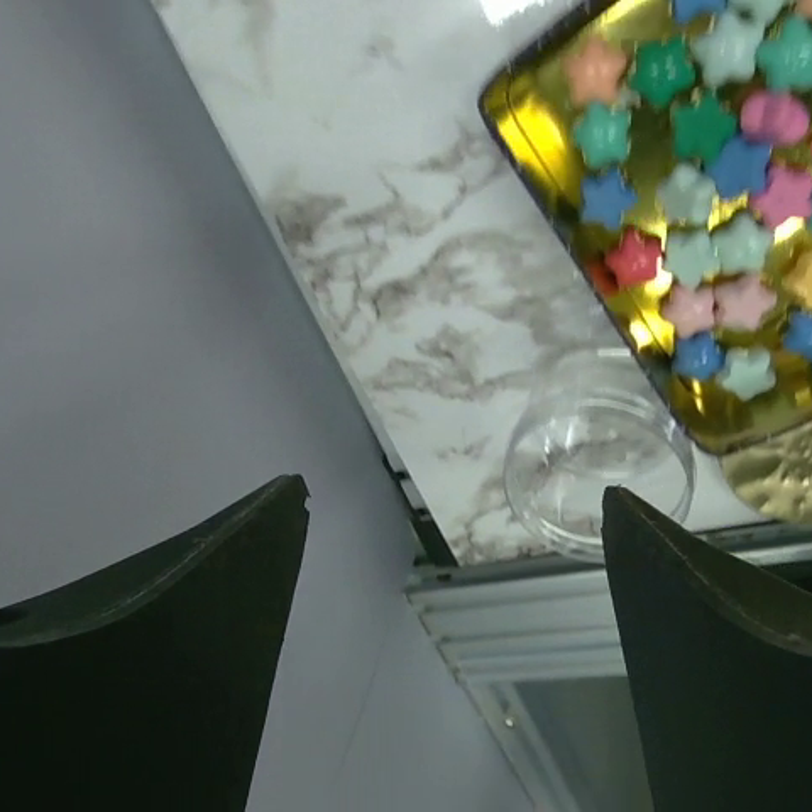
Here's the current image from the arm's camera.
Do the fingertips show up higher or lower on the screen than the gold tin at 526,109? In the frame, the fingertips appear lower than the gold tin at 526,109.
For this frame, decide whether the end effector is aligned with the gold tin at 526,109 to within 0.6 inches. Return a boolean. false
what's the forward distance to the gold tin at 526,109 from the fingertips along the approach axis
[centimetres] Roughly 18.0 centimetres ahead of the tips.
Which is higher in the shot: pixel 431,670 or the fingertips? The fingertips are higher in the shot.
